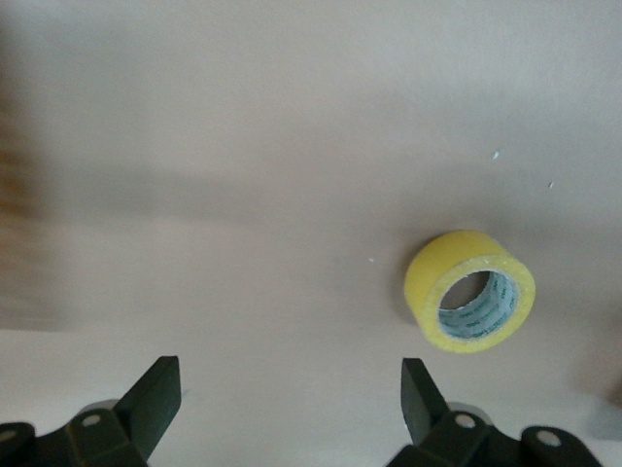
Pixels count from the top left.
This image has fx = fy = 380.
Prompt: Looking at the picture, what's the actual width of the tape at (476, 326)? Reply in plain English.
Response: 12.0 cm

Prompt: For this image, determine the depth of the tape at (476, 326). Reply in plain English.
Response: The depth is 37.4 cm.

